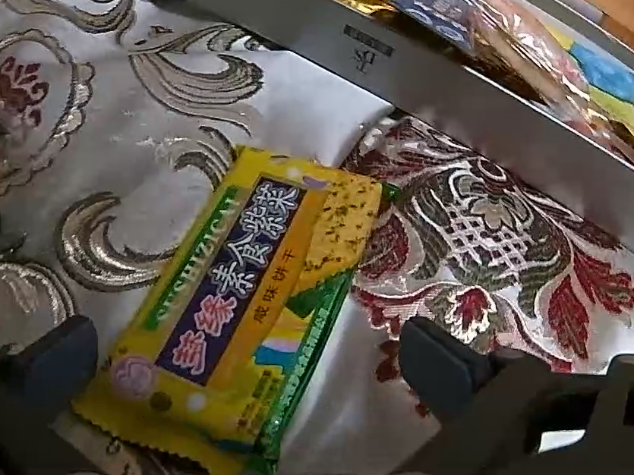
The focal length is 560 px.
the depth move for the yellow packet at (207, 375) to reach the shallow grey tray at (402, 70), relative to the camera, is farther
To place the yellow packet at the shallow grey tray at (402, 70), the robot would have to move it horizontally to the right in the image.
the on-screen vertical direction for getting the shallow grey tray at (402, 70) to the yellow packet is down
